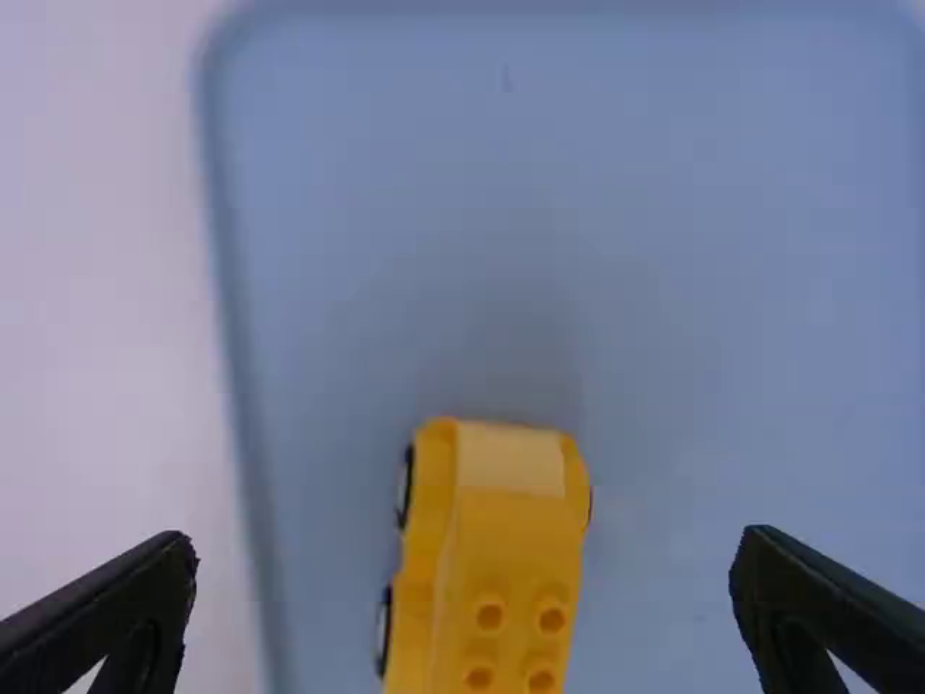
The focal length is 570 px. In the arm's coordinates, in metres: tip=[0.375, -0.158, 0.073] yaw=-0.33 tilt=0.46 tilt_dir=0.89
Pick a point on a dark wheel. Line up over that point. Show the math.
Dark wheel: at (383, 618)
Going straight down, the gripper lands at: (424, 458)
Error right in the picture ≈ -0.013 m
Error up in the picture ≈ -0.058 m
Picture right, in the arm's axes = (cos(yaw), sin(yaw)) = (cos(-0.33), sin(-0.33)) = (0.946, -0.324)
Picture up, in the arm's axes = (-sin(yaw), cos(yaw)) = (0.324, 0.946)
Move = error right · picture right + error up · picture up = -0.013 · (0.946, -0.324) + (-0.058) · (0.324, 0.946) = (-0.031, -0.051) m
Target = tip + move = (0.375, -0.158) + (-0.031, -0.051) = (0.344, -0.209) m
Distance to move = √((-0.031)² + (-0.051)²) = 0.060 m
Already lined up (within 0.02 m)? 0.060 ≥ 0.02, so no
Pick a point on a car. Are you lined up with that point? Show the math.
Car: at (493, 512)
Going straight down, the gripper lands at: (424, 458)
Error right in the picture ≈ 0.016 m
Error up in the picture ≈ -0.009 m
Picture right, in the arm's axes = (cos(yaw), sin(yaw)) = (cos(-0.33), sin(-0.33)) = (0.946, -0.324)
Picture up, in the arm's axes = (-sin(yaw), cos(yaw)) = (0.324, 0.946)
Move = error right · picture right + error up · picture up = 0.016 · (0.946, -0.324) + (-0.009) · (0.324, 0.946) = (0.012, -0.014) m
Target = tip + move = (0.375, -0.158) + (0.012, -0.014) = (0.387, -0.172) m
Distance to move = √(0.012² + (-0.014)²) = 0.018 m
Lined up (within 0.02 m)? 0.018 < 0.02, so yes
